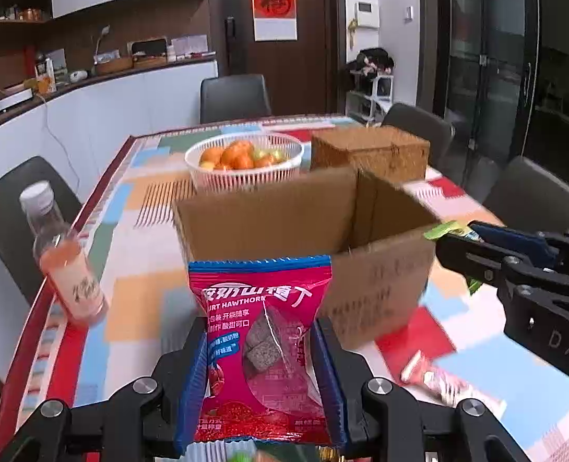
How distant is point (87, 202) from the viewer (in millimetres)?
668

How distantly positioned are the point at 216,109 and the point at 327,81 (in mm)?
1209

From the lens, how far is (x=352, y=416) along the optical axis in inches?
2.59

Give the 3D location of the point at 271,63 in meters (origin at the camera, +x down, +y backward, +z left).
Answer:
(-1.307, -2.270, 0.081)

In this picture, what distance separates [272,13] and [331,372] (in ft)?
8.53

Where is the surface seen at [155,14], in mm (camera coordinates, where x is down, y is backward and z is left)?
(-1486, -1690, 841)

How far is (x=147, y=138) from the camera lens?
1102 millimetres

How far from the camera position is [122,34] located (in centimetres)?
169.6

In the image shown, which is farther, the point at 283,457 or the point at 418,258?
the point at 418,258

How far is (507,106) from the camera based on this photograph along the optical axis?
127.4 centimetres

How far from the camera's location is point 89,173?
1.73 meters

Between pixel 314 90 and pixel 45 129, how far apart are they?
200.8cm

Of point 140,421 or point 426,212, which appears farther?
point 426,212

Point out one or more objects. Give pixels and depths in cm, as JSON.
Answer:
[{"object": "red-and-white bar", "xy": [443, 376], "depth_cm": 29.0}, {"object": "pink hawthorn packet", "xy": [265, 344], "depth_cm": 10.6}]

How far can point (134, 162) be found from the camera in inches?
34.39

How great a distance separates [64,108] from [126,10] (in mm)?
878

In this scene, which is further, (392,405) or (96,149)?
(96,149)

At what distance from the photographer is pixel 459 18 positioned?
1.38 meters
